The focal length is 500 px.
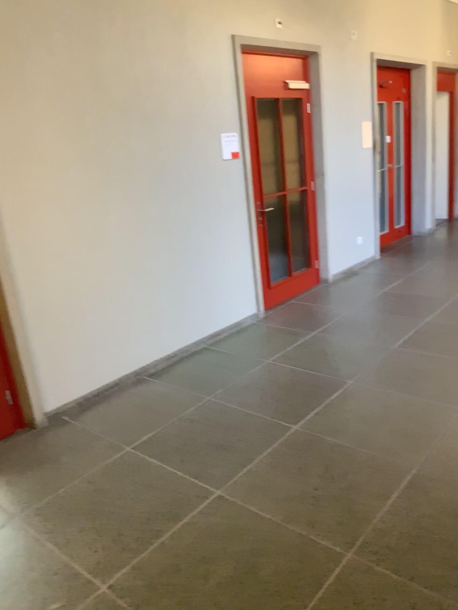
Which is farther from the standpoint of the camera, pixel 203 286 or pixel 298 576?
pixel 203 286

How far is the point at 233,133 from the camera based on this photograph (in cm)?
436

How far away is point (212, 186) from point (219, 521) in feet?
9.15

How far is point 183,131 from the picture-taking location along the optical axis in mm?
3910

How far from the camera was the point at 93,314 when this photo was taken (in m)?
3.46

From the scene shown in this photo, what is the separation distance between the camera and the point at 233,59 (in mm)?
4246

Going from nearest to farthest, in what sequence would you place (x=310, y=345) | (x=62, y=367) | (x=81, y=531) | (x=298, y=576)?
(x=298, y=576)
(x=81, y=531)
(x=62, y=367)
(x=310, y=345)

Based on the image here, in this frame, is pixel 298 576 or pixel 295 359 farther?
pixel 295 359

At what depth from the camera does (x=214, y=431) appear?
296 centimetres

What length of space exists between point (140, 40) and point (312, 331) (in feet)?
8.51

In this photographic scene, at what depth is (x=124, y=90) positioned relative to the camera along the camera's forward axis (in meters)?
3.44

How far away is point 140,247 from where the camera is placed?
3715mm

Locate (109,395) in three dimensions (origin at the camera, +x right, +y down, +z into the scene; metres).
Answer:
(-0.83, 0.69, 3.56)

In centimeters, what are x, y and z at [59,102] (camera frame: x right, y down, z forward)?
(-103, -120, 310)

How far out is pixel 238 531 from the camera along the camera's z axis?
7.07ft

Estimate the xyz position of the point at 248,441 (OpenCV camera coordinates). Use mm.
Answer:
(113, 796, 2818)

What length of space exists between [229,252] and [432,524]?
285 centimetres

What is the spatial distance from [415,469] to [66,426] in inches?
81.1

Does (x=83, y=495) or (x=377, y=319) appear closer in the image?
(x=83, y=495)

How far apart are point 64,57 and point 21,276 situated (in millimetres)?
1366

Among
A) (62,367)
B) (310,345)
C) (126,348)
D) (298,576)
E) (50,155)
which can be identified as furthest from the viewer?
(310,345)

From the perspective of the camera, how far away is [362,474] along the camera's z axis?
243 centimetres

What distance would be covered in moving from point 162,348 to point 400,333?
1.91 m
